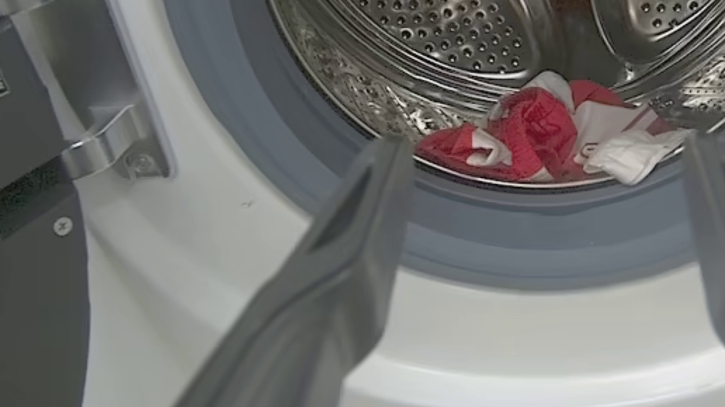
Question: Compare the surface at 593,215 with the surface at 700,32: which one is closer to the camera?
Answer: the surface at 593,215

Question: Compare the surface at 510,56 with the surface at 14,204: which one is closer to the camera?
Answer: the surface at 14,204

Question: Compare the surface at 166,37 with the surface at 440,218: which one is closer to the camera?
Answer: the surface at 166,37

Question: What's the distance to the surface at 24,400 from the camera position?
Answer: approx. 34.2 centimeters

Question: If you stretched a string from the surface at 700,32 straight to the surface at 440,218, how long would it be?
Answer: approx. 43.6 centimeters

